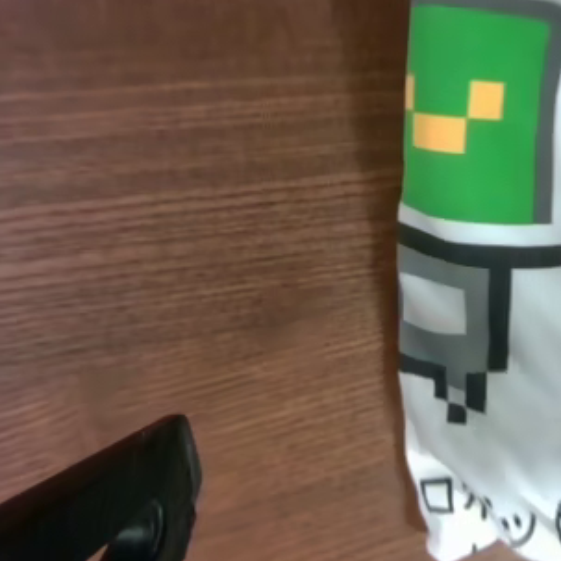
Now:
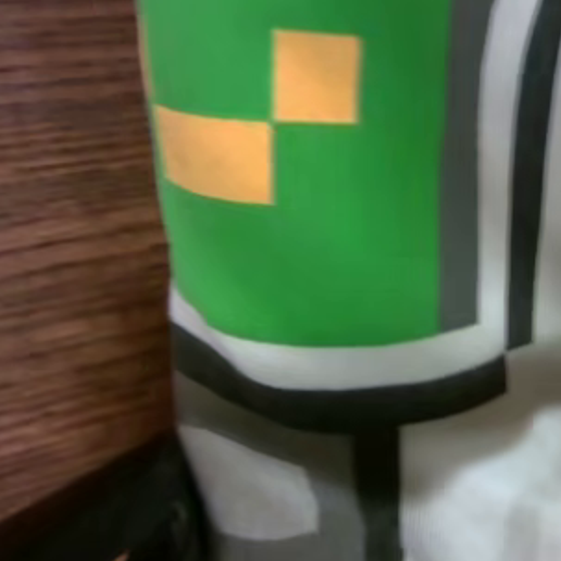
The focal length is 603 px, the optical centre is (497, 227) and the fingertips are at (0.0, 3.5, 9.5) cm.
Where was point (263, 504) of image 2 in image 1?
[440, 310]
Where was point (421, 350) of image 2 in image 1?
[522, 230]
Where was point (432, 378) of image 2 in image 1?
[528, 245]
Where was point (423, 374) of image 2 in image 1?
[523, 242]
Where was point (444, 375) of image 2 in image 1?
[534, 245]
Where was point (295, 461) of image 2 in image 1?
[459, 287]
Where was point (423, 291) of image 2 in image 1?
[525, 202]
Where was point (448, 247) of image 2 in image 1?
[538, 182]
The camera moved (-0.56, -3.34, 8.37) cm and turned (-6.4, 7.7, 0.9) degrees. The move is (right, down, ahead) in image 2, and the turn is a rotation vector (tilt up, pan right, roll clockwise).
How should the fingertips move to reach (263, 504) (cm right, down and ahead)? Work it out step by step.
Match in image 1: (440, 310)
Lens distortion: small
Without the rotation = (440, 310) rotated by (6.4, -7.7, -0.9) degrees = (358, 245)
Parallax in y = 245 − 504 = -259 px
Pixels from centre = 245 − 227 = 18 px
Depth = (focal length × move down − pixels from centre × move ahead) ÷ parallax = (603 × (-3.34) − 18 × 8.37) ÷ (-259) = (-2014.02 − 150.66) ÷ (-259) = -2164.68 ÷ (-259) = 8.4 cm
Right of the camera = (x − centre x) × depth ÷ focal length = (263 − 497) × 8.4 ÷ 603 = -3.3 cm
Down from the camera = (y − centre y) × depth ÷ focal length = (504 − 227) × 8.4 ÷ 603 = 3.9 cm
From the fingertips = (right, down, depth) − fingertips = (-3.3, 3.9, 8.4) − (0.0, 3.5, 9.5) = (-3.3, 0.4, -1.1) cm
Would closing now pinch that exact spot? maybe
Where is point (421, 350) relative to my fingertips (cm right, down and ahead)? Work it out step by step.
Match in image 1: (522, 230)
Lens distortion: small
Without the rotation = (522, 230) rotated by (6.4, -7.7, -0.9) degrees = (440, 162)
Parallax in y = 162 − 350 = -188 px
Pixels from centre = 162 − 227 = -65 px
Depth = (focal length × move down − pixels from centre × move ahead) ÷ parallax = (603 × (-3.34) − (-65) × 8.37) ÷ (-188) = (-2014.02 − (-544.05)) ÷ (-188) = -1469.97 ÷ (-188) = 7.8 cm
Right of the camera = (x − centre x) × depth ÷ focal length = (421 − 497) × 7.8 ÷ 603 = -1.0 cm
Down from the camera = (y − centre y) × depth ÷ focal length = (350 − 227) × 7.8 ÷ 603 = 1.6 cm
From the fingertips = (right, down, depth) − fingertips = (-1.0, 1.6, 7.8) − (0.0, 3.5, 9.5) = (-1.0, -1.9, -1.7) cm
Would closing now pinch that exact spot? no
